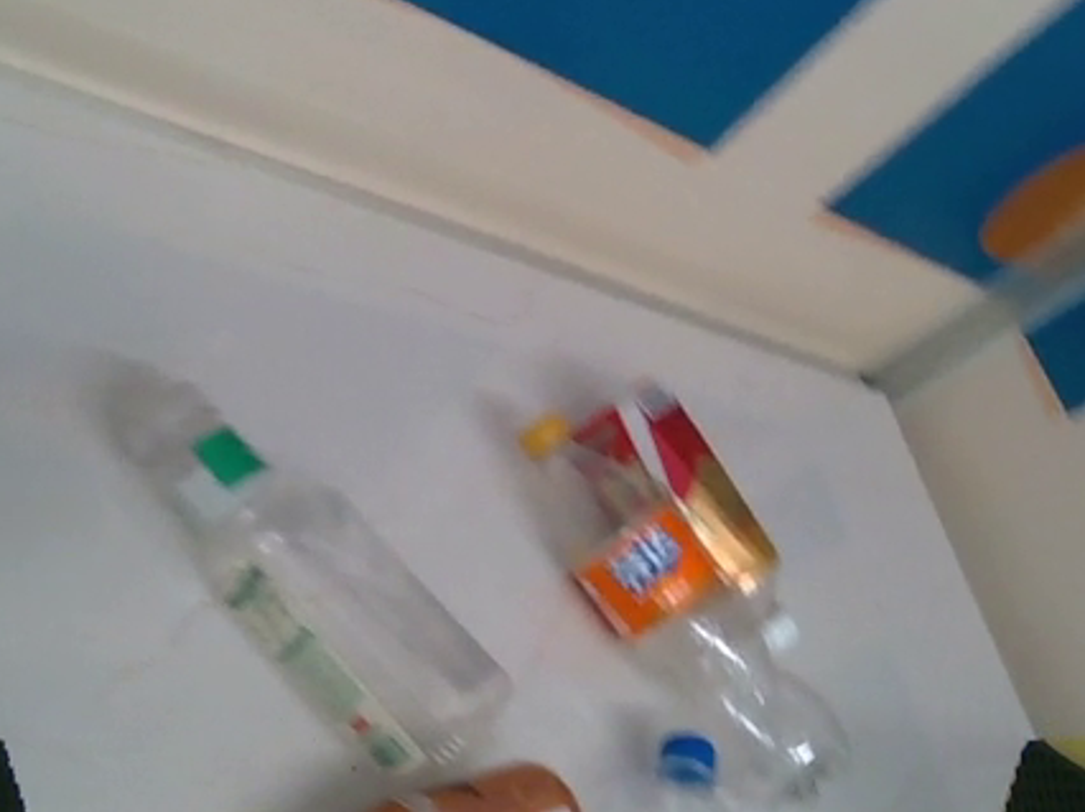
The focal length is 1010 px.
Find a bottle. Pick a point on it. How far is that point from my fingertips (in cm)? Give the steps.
Where the fingertips would meet: pixel (507, 791), depth ≈ 9.4 cm
Bottle: pixel (355, 635), depth ≈ 41.2 cm
Forward = object depth − fingertip depth = 41.2 − 9.4 = 31.8 cm
Right of the fingertips ≈ -5.7 cm
Down from the fingertips ≈ 5.4 cm
Total distance = √(forward² + right² + down²) = √(31.8² + (-5.7)² + 5.4²) = 32.8 cm
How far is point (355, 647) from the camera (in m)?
0.411
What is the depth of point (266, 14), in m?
0.566
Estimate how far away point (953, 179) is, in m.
0.794
